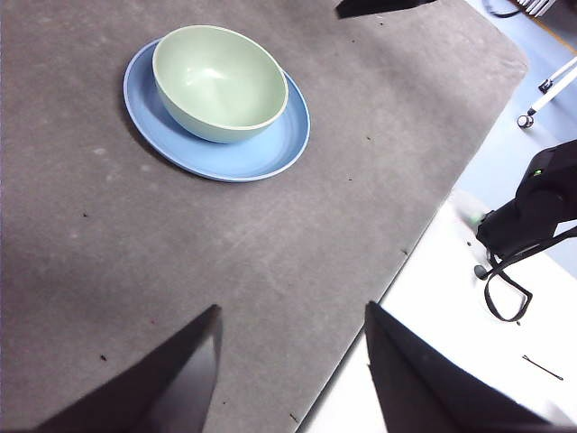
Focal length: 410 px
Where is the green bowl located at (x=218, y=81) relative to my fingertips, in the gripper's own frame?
left: 9.0 cm / up: 5.2 cm / forward: 39.4 cm

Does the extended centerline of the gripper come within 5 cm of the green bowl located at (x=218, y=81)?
nope

